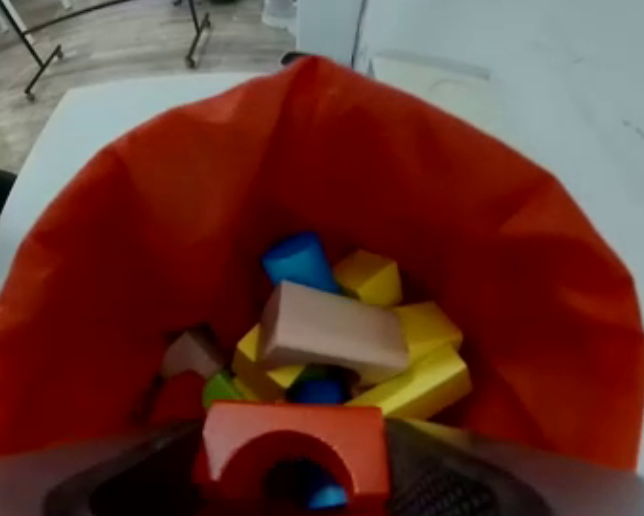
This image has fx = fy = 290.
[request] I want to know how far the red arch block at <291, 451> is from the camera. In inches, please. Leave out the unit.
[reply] 3.6
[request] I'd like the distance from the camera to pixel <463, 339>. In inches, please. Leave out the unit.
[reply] 5.1
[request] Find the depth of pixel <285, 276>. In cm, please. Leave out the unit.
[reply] 12.9
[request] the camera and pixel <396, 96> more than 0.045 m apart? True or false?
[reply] True.
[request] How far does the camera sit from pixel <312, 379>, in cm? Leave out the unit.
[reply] 13.2
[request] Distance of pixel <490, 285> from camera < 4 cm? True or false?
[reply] False.
